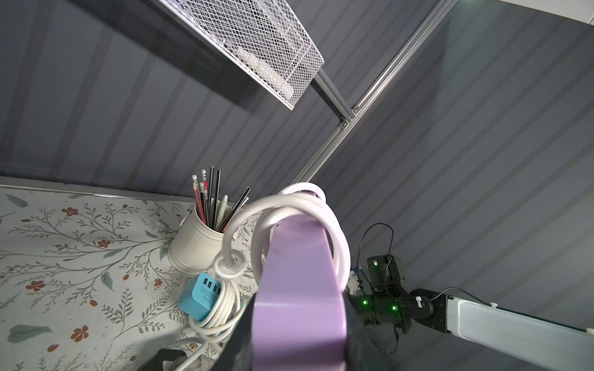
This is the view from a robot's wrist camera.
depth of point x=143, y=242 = 15.4 inches.
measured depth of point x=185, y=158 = 20.0 inches.
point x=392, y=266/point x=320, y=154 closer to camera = Point x=392, y=266.
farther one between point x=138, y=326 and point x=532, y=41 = Point x=532, y=41.
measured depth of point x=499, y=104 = 22.3 inches.
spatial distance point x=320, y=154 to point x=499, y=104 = 20.9 inches.
